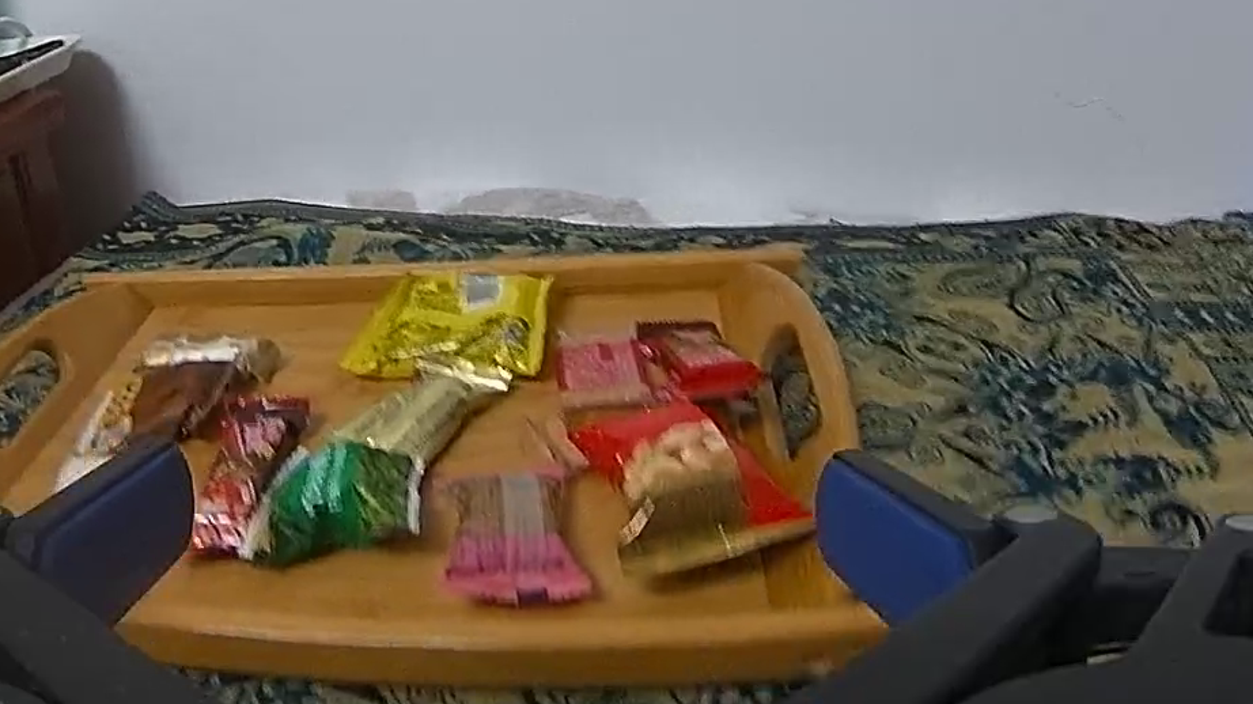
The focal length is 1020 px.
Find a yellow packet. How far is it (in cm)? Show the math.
Position in the image: (455, 326)
Endpoints: (366, 321), (546, 332)
Size in the image = sqrt((546 - 366)**2 + (332 - 321)**2) = 180 px
Real size ~ 8.3 cm
Depth = focal length * real size / size in the image = 1020 * 8.3 / 180 = 47.0 cm
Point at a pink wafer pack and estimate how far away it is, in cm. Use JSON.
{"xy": [514, 537], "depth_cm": 30.1}
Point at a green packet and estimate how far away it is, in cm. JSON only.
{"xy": [337, 499], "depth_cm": 31.6}
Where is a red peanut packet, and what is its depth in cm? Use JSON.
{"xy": [691, 476], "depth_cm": 30.0}
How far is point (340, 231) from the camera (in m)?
0.557
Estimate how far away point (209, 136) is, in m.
0.727
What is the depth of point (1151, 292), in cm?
46.0
